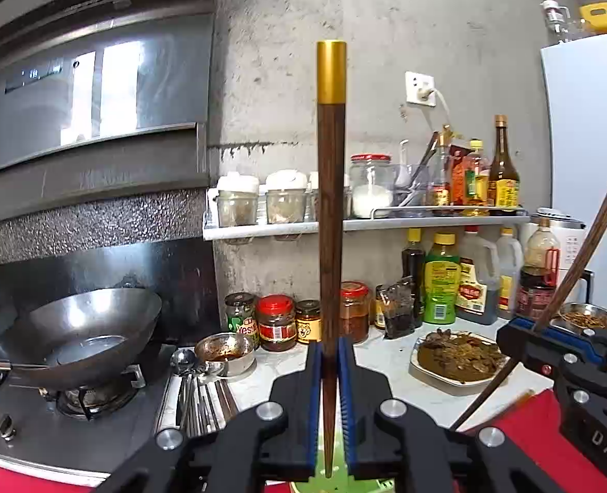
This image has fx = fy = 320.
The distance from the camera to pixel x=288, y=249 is 29 in.
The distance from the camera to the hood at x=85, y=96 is 20 in.
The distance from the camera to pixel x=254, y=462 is 2 in.
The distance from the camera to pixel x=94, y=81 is 20 in.
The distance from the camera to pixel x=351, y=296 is 27 in.
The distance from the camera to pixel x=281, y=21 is 25 in.
